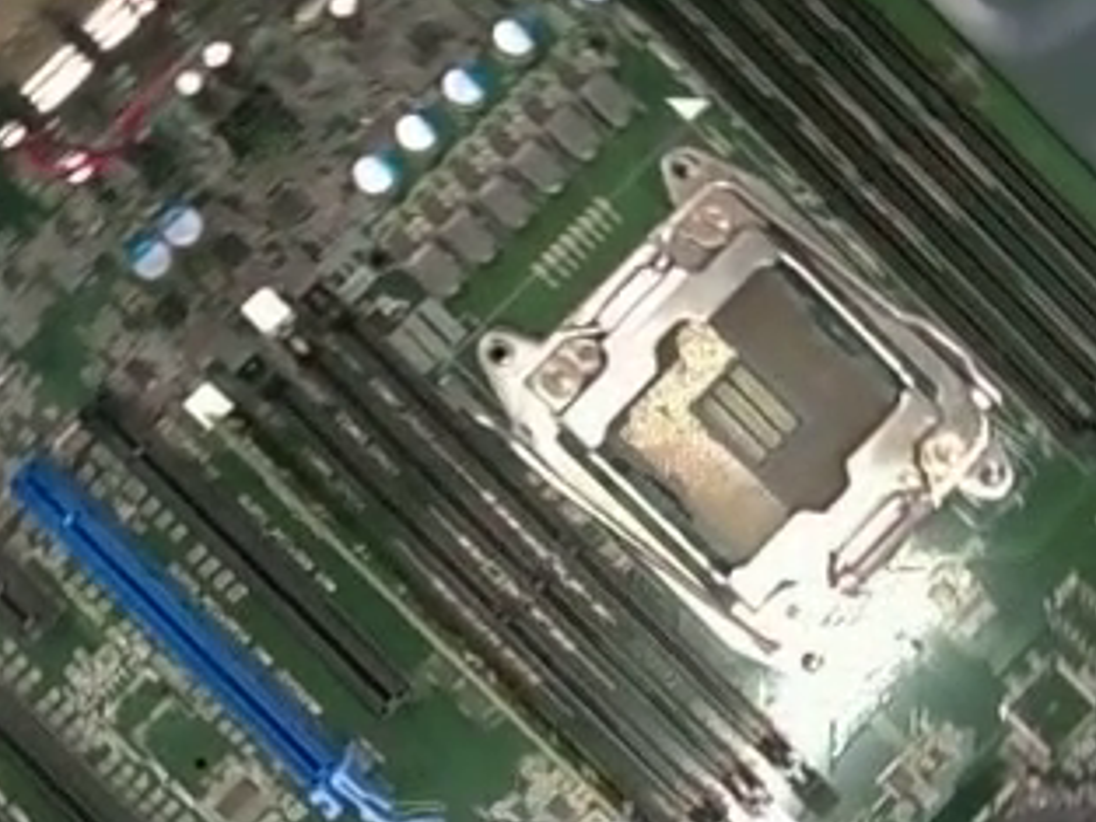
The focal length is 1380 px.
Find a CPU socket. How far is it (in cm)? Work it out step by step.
Location: (737, 400)
Edge pixels: (610, 274), (899, 545)
Size in pixels = √((899 - 610)² + (545 - 274)²) = 396 px
Real size ≈ 8.5 cm
Depth = focal length · real size / size in pixels = 1380 · 8.5 / 396 = 29.6 cm
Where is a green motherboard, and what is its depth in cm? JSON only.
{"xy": [169, 589], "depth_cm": 28.9}
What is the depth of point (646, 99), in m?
0.30
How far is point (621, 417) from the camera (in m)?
0.29
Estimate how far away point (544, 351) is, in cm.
29.4
